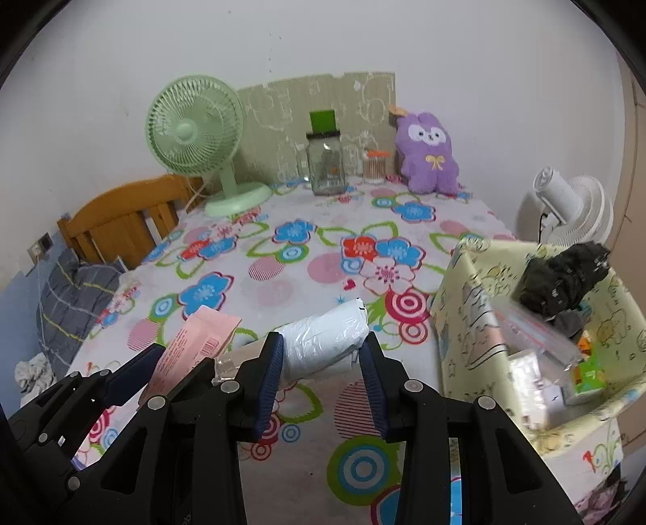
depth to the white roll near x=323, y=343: 11.3 centimeters.
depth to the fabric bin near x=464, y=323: 13.8 centimeters.
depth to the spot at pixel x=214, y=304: 29.7 centimeters.
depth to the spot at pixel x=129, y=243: 76.6 centimeters.
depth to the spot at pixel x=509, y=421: 5.2 centimeters.
